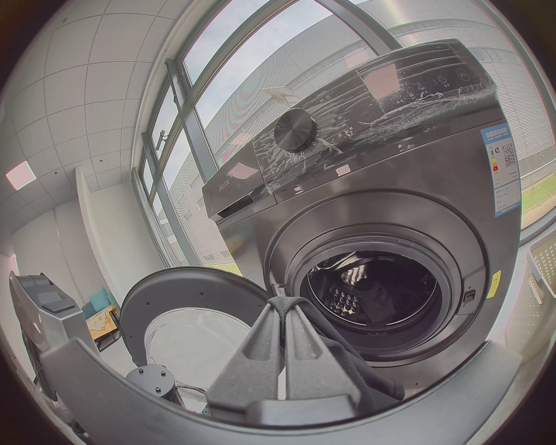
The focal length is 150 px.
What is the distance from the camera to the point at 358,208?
0.188 meters

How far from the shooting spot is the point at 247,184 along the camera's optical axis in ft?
0.863

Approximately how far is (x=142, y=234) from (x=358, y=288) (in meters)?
4.018

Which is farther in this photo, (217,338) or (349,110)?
(217,338)

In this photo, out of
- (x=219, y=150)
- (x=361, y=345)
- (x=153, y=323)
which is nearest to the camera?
(x=153, y=323)

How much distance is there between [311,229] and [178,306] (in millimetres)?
315

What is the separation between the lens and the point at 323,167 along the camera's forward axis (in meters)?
0.188

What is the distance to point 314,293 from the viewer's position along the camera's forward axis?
0.383m

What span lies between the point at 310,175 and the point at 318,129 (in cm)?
6.3

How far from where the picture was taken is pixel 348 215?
0.200m

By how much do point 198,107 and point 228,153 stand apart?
73.1 centimetres

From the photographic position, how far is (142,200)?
2704 mm

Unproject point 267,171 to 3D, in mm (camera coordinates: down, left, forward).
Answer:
(-80, 16, 232)

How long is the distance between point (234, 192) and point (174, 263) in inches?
143.06

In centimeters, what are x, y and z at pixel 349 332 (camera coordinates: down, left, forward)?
(29.8, -19.3, 32.5)

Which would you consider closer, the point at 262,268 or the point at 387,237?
the point at 387,237

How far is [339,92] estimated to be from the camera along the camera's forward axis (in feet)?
0.479

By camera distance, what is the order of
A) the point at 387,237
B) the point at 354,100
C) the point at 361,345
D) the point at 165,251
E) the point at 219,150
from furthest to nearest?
the point at 165,251 > the point at 219,150 > the point at 361,345 > the point at 387,237 > the point at 354,100

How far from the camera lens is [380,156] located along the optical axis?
0.486 ft

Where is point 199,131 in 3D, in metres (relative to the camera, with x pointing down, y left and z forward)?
(-0.877, 0.762, 1.222)

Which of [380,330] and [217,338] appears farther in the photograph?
[380,330]

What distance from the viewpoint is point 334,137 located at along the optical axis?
16.4 cm

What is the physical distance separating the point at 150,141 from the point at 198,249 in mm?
2201
